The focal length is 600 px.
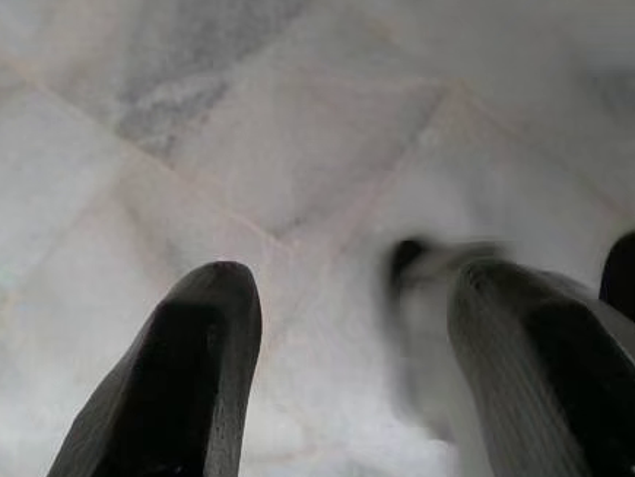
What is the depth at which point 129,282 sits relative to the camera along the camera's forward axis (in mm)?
673

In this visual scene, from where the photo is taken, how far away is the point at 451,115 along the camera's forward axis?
64.3cm

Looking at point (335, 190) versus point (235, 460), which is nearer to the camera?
point (235, 460)

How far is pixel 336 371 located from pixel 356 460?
0.331ft

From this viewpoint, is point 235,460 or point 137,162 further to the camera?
point 137,162

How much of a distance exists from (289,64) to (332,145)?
9.8 centimetres

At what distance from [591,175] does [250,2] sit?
0.41 metres

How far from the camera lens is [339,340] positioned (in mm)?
655

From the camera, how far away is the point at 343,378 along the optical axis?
0.66 metres

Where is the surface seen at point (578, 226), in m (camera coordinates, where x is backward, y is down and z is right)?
(-0.641, -0.012, 0.277)

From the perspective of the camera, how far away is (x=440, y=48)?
642 millimetres

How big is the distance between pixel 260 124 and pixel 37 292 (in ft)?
1.04

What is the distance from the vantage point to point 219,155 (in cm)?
66.0

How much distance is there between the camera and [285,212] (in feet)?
2.15

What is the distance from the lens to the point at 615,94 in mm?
636

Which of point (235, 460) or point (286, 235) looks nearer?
point (235, 460)

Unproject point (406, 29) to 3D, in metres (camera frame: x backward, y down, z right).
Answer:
(-0.644, -0.222, 0.095)

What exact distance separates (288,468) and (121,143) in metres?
0.41

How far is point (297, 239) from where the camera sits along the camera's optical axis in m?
0.66

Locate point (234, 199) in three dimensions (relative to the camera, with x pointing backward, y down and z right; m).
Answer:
(-0.661, -0.043, -0.091)

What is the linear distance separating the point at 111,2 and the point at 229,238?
292mm
